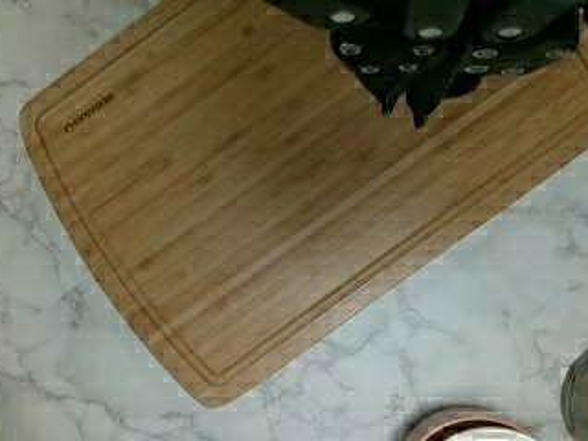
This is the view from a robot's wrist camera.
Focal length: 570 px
How far is the board at column 285, row 201 located from point column 127, row 56, in mm? Answer in a sentence.

Measured in 3D, the distance from the board at column 285, row 201 to point column 127, row 56 is 180 millimetres.

Is the camera more than 200 millimetres away from the board at column 285, row 201? (yes/no)

Yes

which one is more distant point column 451, row 421 or point column 127, row 56
Answer in a sentence.

Of point column 451, row 421 and point column 127, row 56, the camera is farther from point column 127, row 56.

How far is point column 217, row 241 from me, looking through this camera, in mm? Answer in a sentence.

Point column 217, row 241 sits 450 millimetres from the camera.

Could you estimate how far point column 581, row 122 is from the camera, in mm? Answer in a sentence.

The distance between the lens and point column 581, row 122 is 434 millimetres.

does the camera sit more than 820 millimetres from point column 570, row 261
(yes/no)

No

